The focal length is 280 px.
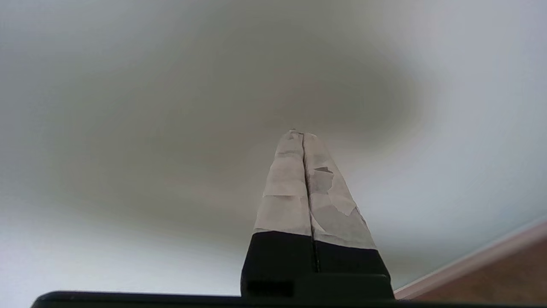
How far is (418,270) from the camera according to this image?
13.70 inches

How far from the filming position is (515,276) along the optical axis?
0.451 metres

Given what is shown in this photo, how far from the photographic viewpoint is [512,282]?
466 mm
